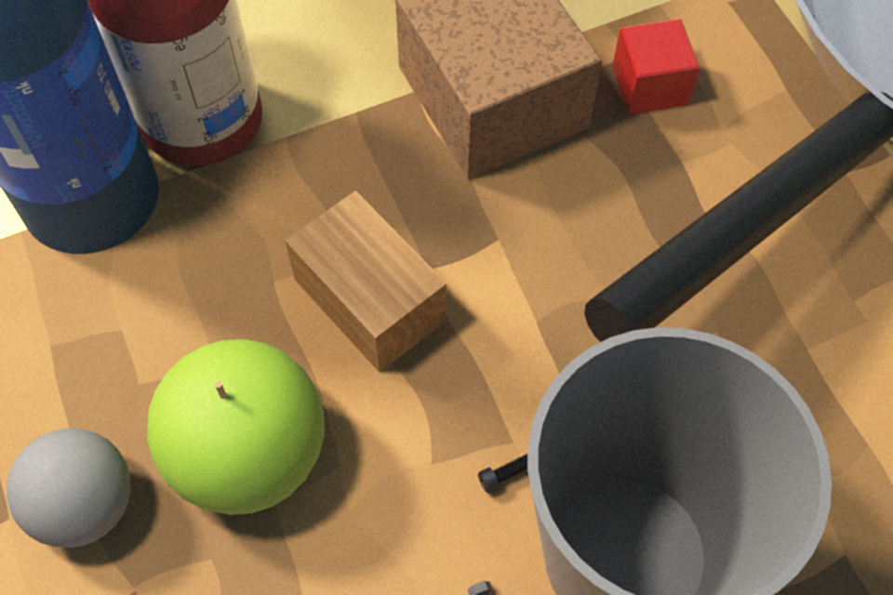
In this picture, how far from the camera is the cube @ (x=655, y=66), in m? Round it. 0.49
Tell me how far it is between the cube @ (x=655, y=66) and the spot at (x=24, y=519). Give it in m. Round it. 0.31
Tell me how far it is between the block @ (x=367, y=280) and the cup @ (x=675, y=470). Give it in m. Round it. 0.14
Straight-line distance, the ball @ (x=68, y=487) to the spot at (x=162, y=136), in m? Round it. 0.16
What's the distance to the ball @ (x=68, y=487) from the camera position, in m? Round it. 0.39
